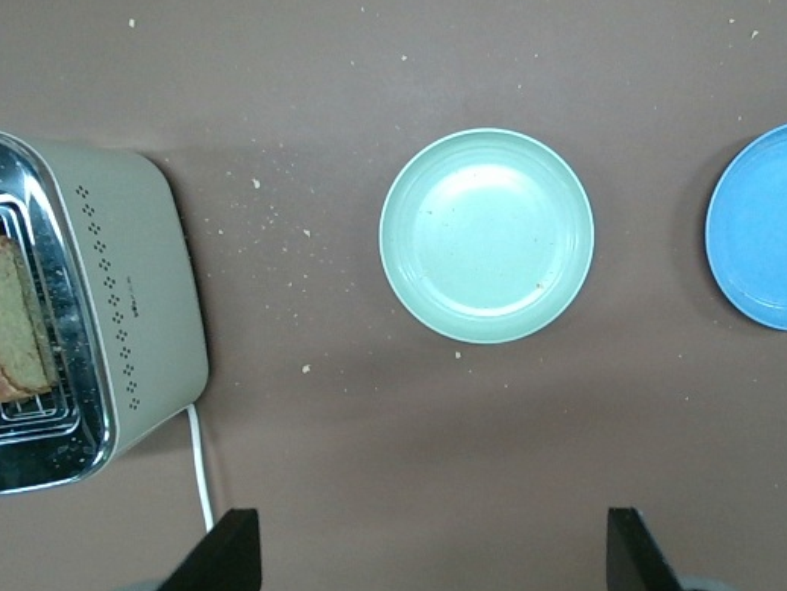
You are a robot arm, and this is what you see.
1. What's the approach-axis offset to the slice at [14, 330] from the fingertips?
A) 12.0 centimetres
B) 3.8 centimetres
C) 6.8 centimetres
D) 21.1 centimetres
D
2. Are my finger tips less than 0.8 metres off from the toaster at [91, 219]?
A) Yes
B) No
A
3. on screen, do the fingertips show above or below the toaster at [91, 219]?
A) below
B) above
A
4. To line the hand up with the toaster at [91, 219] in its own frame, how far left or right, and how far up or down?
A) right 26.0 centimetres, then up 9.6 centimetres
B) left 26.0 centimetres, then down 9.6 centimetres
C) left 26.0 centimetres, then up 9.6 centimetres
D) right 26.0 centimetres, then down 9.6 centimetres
C
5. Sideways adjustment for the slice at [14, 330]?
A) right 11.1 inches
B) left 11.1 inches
B
